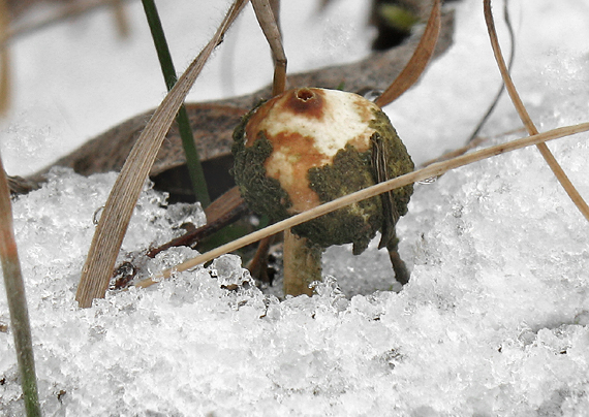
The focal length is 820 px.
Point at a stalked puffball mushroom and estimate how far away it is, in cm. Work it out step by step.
Position in the image: (321, 170)
Endpoints: (276, 96), (398, 274)
Size in the image = √((398 - 276)² + (274 - 96)²) = 216 px
True size ≈ 1.1 cm
Depth = focal length × true size / size in the image = 820 × 1.1 / 216 = 4.2 cm
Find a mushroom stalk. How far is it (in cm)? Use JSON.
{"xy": [301, 264], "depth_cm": 4.9}
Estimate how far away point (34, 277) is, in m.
0.046
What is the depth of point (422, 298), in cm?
4.4
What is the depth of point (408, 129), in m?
0.064
